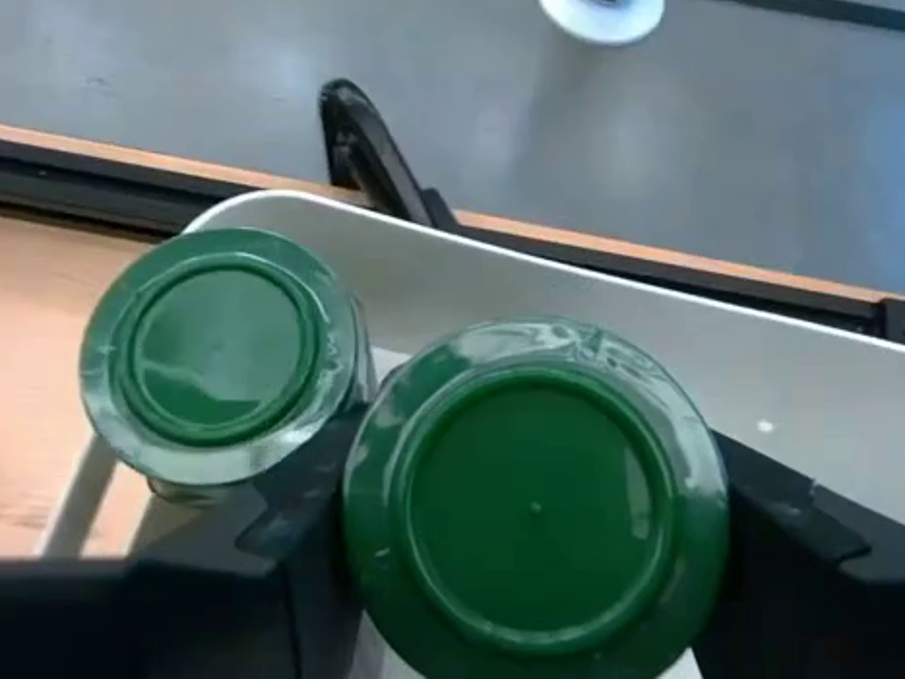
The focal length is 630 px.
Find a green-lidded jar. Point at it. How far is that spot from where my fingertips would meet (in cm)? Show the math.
Where the fingertips would meet: pixel (510, 433), depth ≈ 10.9 cm
Green-lidded jar: pixel (533, 495), depth ≈ 7.1 cm
Ahead = object depth − fingertip depth = 7.1 − 10.9 = -3.8 cm
Right of the fingertips ≈ -0.1 cm
Down from the fingertips ≈ 0.1 cm
Straight-line distance = √(ahead² + right² + down²) = √((-3.8)² + (-0.1)² + 0.1²) = 3.8 cm
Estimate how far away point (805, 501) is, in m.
0.070
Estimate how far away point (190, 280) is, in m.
0.105
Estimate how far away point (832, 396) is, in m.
0.178
